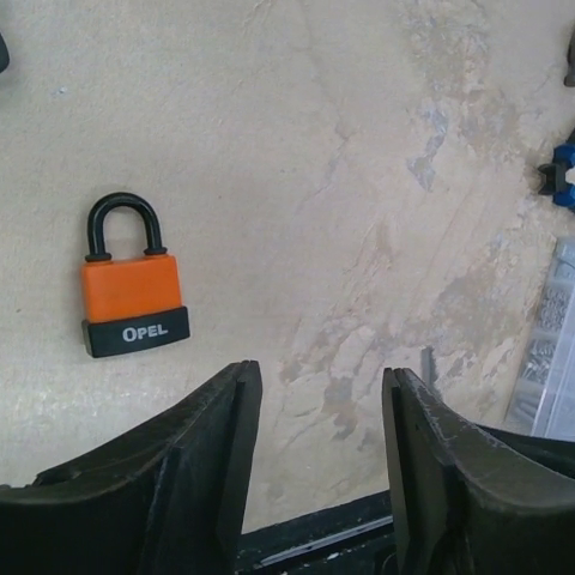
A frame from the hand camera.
Prompt: If someone denied that the blue-handled pliers at x=567, y=194 is nearer the camera than the orange padlock at x=137, y=314, would they be right or wrong?
(A) right (B) wrong
Response: A

Prompt: If you rotated this photo by 180 degrees, would the blue-handled pliers at x=567, y=194 be the lower of the two, compared with the orange padlock at x=137, y=314?
(A) yes (B) no
Response: A

Prompt: Which way would a fan aimed from the orange padlock at x=137, y=314 at the blue-handled pliers at x=567, y=194 push the air, left or right as seen by the camera?
(A) right (B) left
Response: A

Prompt: In a mirrored, selfie-style preview of this shot, which way from the blue-handled pliers at x=567, y=194 is the orange padlock at x=137, y=314: left or right?
(A) right (B) left
Response: A

